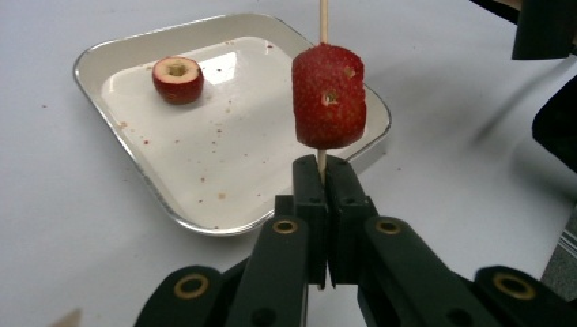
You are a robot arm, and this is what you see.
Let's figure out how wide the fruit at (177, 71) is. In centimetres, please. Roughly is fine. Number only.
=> 3
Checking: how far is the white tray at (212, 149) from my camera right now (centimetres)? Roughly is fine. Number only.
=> 17
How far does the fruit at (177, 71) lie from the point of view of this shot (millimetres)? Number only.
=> 180
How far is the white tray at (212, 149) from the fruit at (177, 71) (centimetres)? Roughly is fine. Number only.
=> 6
